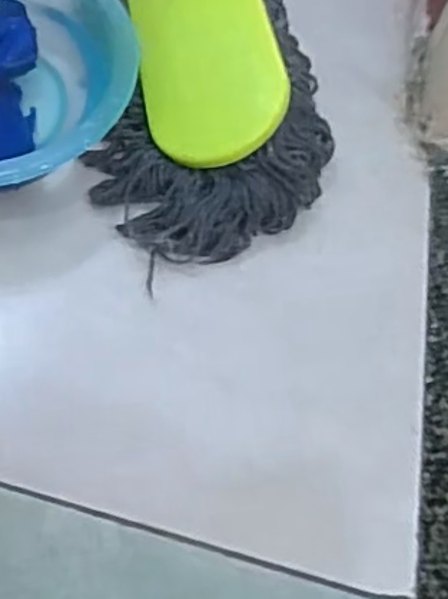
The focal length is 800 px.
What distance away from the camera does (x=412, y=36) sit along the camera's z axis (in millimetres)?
611

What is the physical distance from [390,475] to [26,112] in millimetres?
295

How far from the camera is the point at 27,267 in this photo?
472 millimetres

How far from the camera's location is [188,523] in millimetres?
424

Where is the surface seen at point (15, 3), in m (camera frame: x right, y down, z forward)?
(-0.142, -0.201, 0.512)

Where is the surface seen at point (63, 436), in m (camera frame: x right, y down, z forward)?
(-0.085, 0.071, 0.434)

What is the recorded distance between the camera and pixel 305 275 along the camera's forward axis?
0.500 meters

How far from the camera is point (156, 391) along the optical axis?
45.2 cm

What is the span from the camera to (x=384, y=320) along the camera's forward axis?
492 mm

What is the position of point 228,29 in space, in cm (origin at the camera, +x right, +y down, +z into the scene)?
(0.4, -17.2, 49.7)

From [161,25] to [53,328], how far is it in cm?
21.9

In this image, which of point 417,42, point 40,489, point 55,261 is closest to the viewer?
point 40,489

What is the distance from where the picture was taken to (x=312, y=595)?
42.1 centimetres

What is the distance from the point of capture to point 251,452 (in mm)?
442

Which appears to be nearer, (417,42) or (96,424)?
(96,424)

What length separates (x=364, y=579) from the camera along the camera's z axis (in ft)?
1.404

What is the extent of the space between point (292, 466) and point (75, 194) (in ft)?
0.669

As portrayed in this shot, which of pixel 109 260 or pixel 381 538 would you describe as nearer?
pixel 381 538

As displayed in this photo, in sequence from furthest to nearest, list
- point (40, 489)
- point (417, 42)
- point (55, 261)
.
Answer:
point (417, 42) → point (55, 261) → point (40, 489)

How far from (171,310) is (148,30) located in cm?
19.7

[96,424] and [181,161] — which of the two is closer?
[96,424]

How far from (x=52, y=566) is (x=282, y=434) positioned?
5.26 inches

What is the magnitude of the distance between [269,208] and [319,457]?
0.143 meters
